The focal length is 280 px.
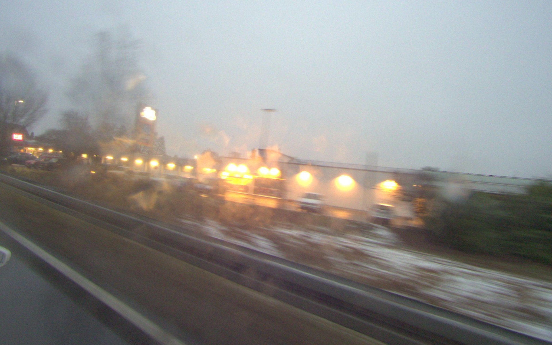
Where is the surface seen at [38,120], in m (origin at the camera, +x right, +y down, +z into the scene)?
(-15.75, -3.80, 18.69)

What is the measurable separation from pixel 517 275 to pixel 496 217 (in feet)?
22.5

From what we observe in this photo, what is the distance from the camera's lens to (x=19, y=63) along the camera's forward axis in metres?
17.9

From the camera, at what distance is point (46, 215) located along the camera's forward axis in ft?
22.0

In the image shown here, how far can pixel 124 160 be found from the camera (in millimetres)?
12721

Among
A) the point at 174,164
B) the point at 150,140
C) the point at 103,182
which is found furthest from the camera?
the point at 174,164

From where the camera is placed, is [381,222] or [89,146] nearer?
[89,146]

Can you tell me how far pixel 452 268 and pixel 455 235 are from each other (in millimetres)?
5451

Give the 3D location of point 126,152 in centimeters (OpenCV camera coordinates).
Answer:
(-694, -122, 1300)

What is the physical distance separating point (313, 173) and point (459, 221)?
769 inches

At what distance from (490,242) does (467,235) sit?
3.86ft

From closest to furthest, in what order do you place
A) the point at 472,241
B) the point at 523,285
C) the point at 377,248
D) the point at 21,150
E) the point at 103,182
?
the point at 523,285 → the point at 103,182 → the point at 377,248 → the point at 472,241 → the point at 21,150

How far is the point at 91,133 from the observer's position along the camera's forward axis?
10.7 m

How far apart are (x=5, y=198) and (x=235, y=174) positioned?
31674 millimetres

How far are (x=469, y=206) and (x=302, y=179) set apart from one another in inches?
811

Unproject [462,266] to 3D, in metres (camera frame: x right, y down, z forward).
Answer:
(8.48, 3.83, 13.01)

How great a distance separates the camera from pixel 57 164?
11356 mm

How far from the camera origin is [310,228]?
18148 mm

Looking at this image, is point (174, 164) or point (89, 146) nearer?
point (89, 146)

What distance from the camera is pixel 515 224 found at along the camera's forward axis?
19.0 m

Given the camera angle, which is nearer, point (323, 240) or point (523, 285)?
point (523, 285)

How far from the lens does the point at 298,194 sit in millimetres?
35536

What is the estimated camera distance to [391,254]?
13956mm
